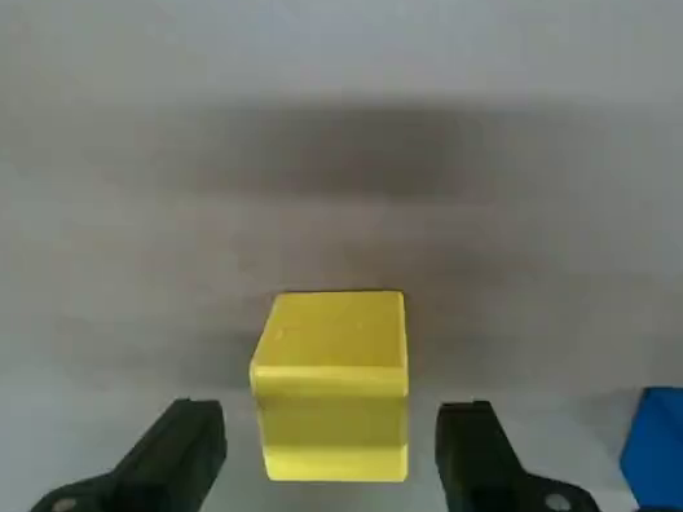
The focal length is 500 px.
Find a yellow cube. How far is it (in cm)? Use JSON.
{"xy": [333, 385], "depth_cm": 15.2}
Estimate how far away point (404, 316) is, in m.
0.181
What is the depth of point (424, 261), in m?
0.190
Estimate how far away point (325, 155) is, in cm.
17.4
